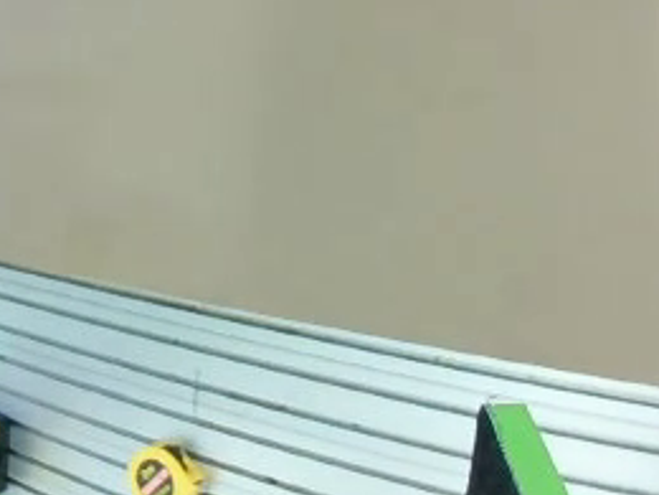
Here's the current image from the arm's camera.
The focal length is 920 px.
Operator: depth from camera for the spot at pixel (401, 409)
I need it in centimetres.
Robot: 63.7 centimetres
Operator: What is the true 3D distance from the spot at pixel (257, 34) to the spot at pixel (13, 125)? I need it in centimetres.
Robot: 20.7 centimetres
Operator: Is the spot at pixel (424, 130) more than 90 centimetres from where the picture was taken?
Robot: no
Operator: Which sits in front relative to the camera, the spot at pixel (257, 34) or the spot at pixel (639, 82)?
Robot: the spot at pixel (639, 82)
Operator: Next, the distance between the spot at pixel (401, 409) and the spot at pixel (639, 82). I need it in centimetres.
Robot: 30.9 centimetres
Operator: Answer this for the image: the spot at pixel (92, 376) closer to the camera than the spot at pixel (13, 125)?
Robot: no
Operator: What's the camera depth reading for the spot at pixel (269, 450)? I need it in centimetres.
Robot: 69.4 centimetres
